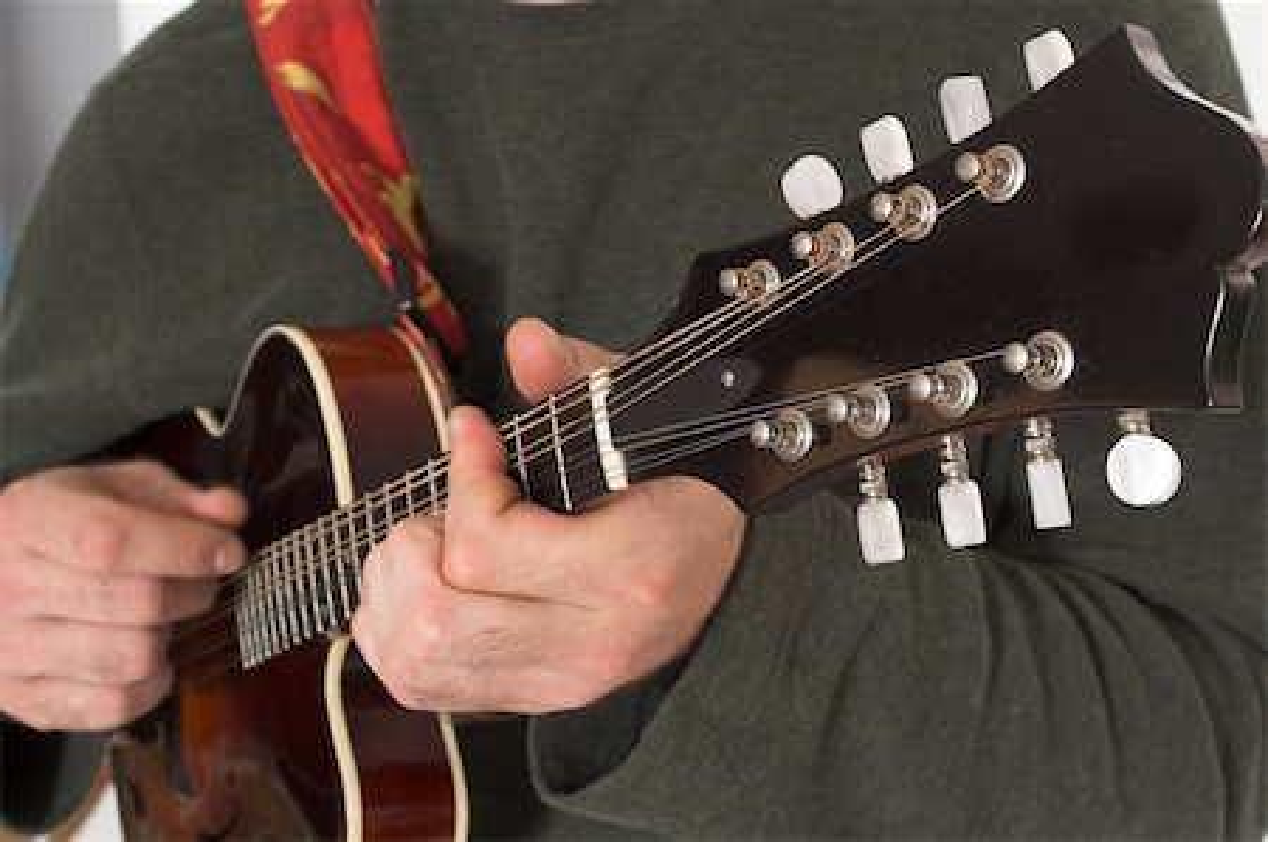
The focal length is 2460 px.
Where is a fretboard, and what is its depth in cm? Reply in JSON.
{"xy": [347, 533], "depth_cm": 76.1}
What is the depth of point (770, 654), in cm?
69.0
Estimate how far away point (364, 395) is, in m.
0.80
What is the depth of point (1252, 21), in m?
0.92
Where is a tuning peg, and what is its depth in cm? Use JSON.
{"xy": [877, 516], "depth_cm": 59.4}
